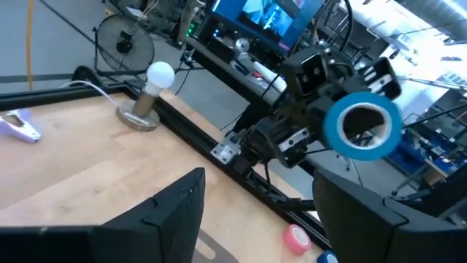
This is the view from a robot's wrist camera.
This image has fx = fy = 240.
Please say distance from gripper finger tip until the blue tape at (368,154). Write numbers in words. fourteen centimetres
